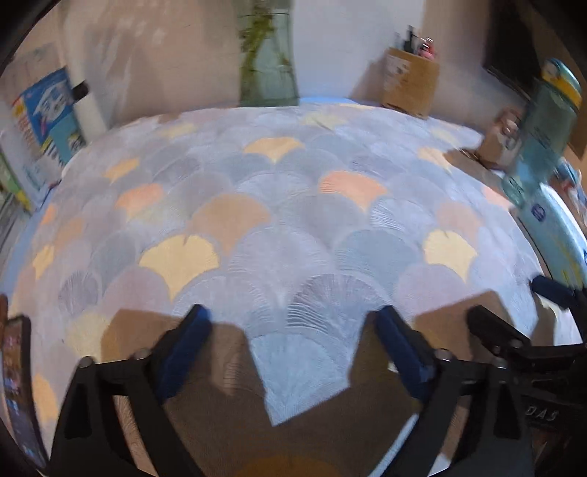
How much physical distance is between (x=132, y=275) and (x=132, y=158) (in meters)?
0.179

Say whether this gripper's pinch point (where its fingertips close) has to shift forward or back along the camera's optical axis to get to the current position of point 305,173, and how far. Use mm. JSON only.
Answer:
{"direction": "forward", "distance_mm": 51}

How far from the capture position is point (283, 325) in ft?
0.359

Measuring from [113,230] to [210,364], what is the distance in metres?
0.139

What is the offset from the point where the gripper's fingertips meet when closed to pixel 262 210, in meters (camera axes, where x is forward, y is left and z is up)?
(0.025, 0.020, 0.059)

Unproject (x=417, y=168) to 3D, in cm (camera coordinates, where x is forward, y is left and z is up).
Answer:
(19.6, -12.9, 7.9)

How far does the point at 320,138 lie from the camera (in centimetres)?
22.1

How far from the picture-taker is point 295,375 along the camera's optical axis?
0.310ft

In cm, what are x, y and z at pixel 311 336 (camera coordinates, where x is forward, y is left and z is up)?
(10.6, -1.0, -4.5)

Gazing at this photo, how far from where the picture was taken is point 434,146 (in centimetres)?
23.0

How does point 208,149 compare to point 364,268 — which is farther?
point 208,149

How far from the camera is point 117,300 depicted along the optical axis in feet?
0.366

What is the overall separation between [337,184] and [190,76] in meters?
0.331

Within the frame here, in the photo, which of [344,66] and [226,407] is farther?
[344,66]

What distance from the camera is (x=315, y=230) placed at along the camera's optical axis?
0.478 ft

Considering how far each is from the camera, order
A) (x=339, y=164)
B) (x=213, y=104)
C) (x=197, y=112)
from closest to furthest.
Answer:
(x=339, y=164), (x=197, y=112), (x=213, y=104)

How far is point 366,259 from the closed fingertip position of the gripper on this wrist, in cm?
5.3

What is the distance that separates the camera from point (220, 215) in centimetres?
15.3

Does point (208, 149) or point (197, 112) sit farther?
point (197, 112)

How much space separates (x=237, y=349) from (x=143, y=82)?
1.443ft

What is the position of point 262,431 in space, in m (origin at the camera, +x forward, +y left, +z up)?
(0.077, 0.013, -0.085)

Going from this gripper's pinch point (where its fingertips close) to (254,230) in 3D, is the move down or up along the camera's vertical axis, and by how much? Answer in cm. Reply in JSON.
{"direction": "up", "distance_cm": 4.5}

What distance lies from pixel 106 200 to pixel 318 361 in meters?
0.234

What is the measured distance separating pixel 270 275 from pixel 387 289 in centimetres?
6.8

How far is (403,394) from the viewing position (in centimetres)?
8.5

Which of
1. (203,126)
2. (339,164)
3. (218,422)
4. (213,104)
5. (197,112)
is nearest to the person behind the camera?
(218,422)

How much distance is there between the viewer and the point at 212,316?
11.1cm
